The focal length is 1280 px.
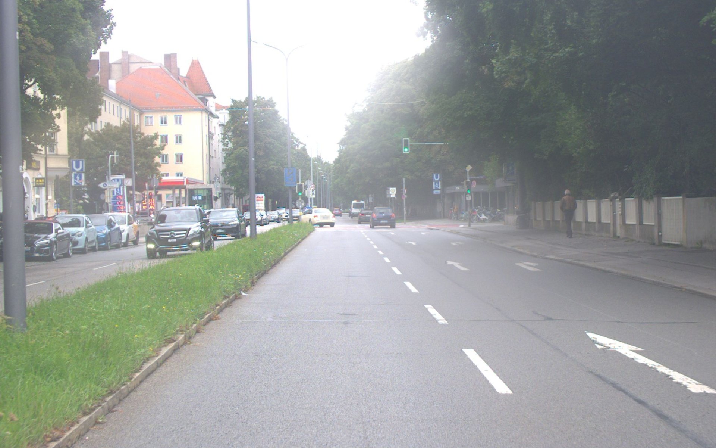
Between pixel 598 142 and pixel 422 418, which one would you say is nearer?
pixel 422 418

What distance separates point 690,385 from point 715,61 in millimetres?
20940

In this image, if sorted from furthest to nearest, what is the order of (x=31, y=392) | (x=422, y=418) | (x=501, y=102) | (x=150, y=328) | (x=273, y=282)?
(x=501, y=102)
(x=273, y=282)
(x=150, y=328)
(x=422, y=418)
(x=31, y=392)

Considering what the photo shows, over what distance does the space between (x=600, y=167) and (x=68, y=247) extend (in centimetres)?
2264

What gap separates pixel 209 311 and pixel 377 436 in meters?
7.22

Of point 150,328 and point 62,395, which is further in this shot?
point 150,328

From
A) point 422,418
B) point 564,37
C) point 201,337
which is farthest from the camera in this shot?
point 564,37

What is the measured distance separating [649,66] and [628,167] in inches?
678

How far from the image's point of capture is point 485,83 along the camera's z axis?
6097cm

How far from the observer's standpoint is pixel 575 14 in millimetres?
32322

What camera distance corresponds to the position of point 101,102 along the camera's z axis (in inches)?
2043

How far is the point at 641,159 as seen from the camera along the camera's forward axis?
50.6 meters

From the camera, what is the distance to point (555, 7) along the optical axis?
35226 mm

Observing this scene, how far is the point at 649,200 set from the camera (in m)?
43.8

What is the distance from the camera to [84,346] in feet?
33.3

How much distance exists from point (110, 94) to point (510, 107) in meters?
17.3

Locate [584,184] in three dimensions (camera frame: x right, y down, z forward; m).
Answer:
(10.07, -1.52, 56.32)

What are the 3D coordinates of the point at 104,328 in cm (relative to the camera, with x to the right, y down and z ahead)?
(-217, 94, 1106)

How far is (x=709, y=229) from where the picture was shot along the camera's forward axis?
36.5m

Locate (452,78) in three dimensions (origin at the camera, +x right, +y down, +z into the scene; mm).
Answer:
(4400, -6361, 58292)

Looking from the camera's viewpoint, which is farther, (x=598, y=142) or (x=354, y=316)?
(x=598, y=142)

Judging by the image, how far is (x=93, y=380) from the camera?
9045mm

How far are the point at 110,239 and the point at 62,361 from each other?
45.7 meters
